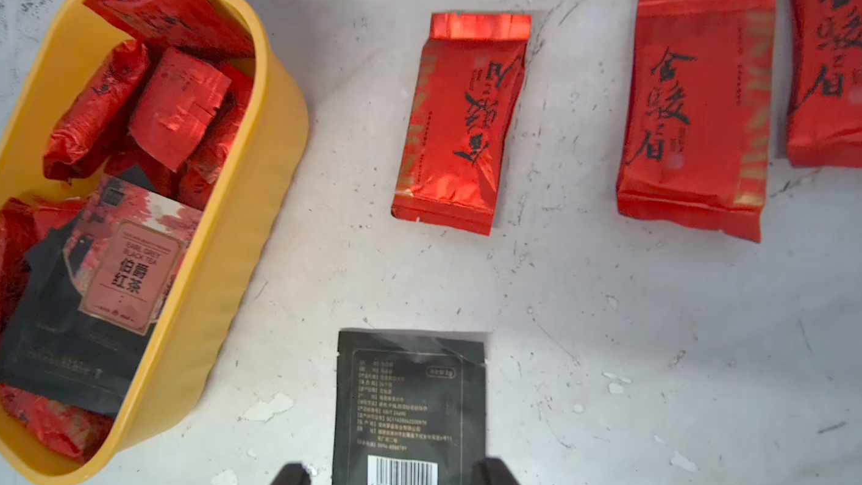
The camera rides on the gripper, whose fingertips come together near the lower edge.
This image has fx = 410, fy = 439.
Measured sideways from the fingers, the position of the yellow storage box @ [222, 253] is 8.4cm left.
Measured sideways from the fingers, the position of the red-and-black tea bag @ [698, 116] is 13.2cm right.
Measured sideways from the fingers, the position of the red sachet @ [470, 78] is 4.0cm right.
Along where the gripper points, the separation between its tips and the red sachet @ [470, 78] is 16.0cm.
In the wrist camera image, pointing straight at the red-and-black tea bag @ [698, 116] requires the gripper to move up.
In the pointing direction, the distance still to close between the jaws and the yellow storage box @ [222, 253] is 12.0cm.
